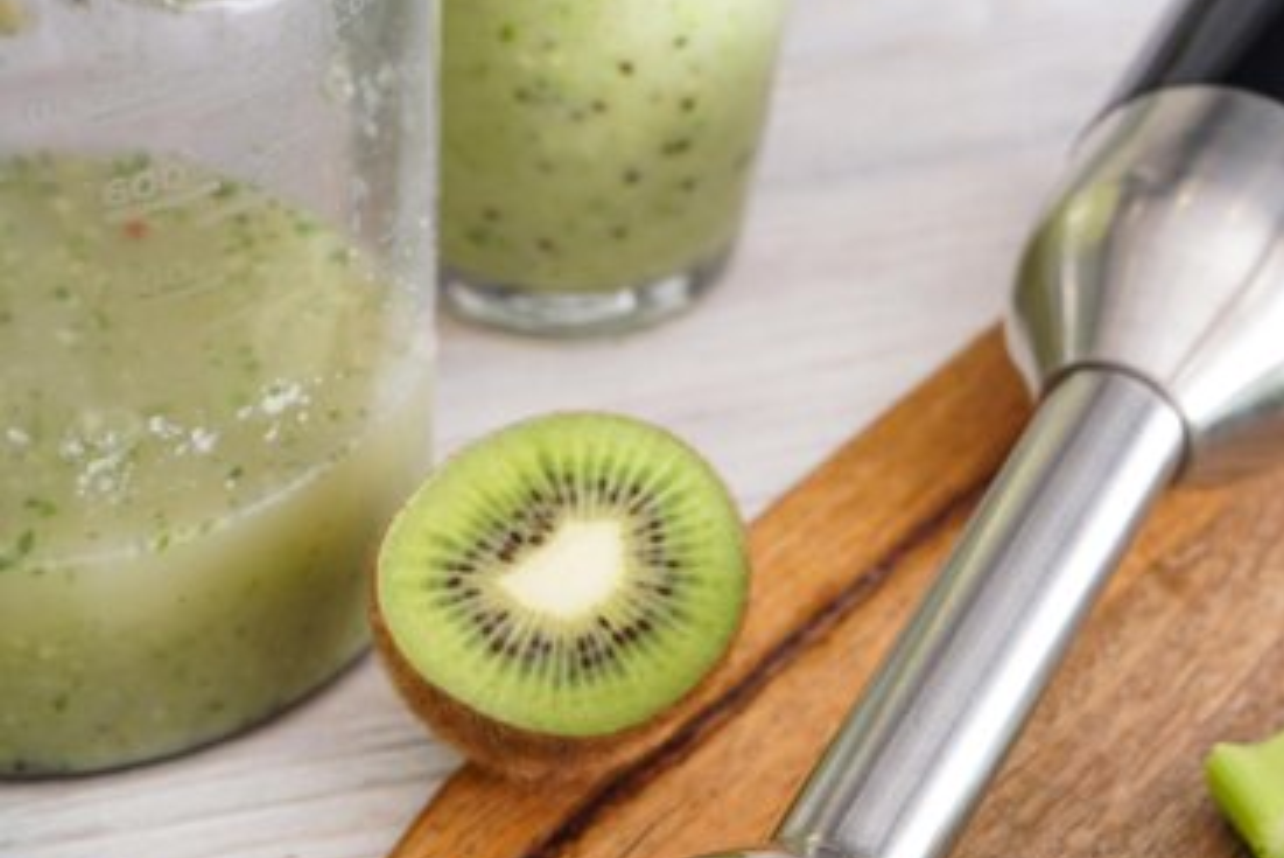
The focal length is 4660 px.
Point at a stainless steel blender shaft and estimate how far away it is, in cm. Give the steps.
Pixel: (995, 632)
Opposite edges: (855, 849), (1142, 386)
Apparent span = sqrt((1142 - 855)**2 + (849 - 386)**2) = 545 px
Physical span ~ 7.9 cm
Depth = focal length * physical span / apparent span = 4660 * 7.9 / 545 = 67.5 cm
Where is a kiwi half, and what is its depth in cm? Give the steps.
Pixel: (558, 586)
Opposite edges: (397, 681), (725, 492)
Apparent span = sqrt((725 - 397)**2 + (681 - 492)**2) = 379 px
Physical span ~ 5.8 cm
Depth = focal length * physical span / apparent span = 4660 * 5.8 / 379 = 71.3 cm
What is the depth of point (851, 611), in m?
0.74
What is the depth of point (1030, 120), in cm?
84.2
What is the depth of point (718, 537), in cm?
71.2
